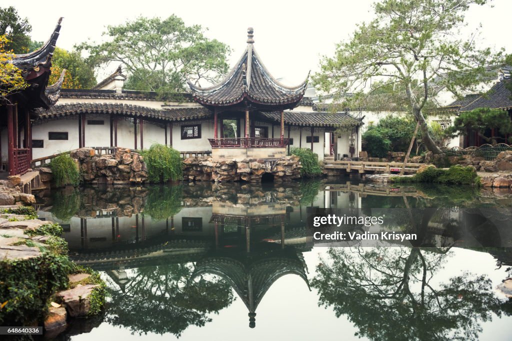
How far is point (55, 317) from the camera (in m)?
4.285
